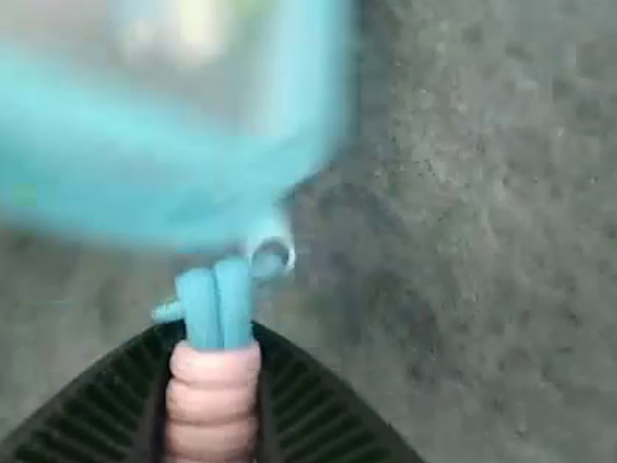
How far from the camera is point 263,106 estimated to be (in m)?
0.182

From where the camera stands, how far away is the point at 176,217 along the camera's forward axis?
18.0 centimetres

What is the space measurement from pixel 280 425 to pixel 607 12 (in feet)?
0.553

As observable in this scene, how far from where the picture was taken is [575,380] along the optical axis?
0.663 feet

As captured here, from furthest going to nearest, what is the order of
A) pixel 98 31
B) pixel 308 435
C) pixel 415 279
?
pixel 415 279 → pixel 98 31 → pixel 308 435

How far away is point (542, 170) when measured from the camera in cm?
20.1

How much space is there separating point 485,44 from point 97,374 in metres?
0.149

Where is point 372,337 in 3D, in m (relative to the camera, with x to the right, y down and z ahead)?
(0.019, 0.031, 0.194)

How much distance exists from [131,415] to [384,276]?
0.107 m

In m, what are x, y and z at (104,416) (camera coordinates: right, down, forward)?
(-0.031, 0.028, 0.098)

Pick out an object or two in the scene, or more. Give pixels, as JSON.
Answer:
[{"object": "pull cord", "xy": [216, 296]}]

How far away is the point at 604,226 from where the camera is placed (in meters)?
0.204

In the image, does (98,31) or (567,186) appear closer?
(98,31)

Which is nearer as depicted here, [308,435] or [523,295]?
[308,435]

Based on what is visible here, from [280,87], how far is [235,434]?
0.337 feet

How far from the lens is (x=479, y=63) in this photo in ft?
0.652

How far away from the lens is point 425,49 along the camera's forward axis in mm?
196

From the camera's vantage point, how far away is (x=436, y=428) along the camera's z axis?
0.196 m
